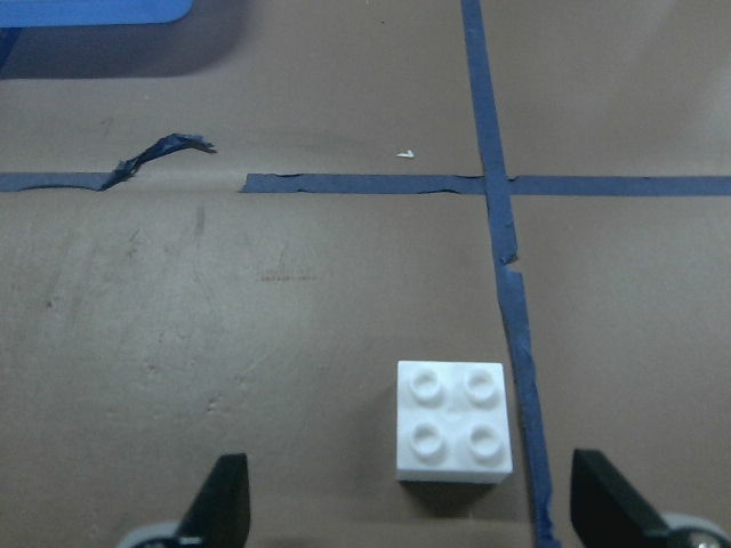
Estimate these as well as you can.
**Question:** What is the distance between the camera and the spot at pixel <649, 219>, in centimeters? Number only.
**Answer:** 21.0

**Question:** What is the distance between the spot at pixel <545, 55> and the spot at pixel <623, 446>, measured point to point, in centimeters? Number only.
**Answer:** 18.5

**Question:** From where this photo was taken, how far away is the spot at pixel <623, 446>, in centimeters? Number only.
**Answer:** 16.7

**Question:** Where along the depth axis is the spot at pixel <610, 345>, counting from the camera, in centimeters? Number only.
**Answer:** 18.4

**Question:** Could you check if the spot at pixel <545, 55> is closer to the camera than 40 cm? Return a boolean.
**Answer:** True

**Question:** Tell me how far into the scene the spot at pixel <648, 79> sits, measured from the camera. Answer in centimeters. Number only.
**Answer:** 24.9

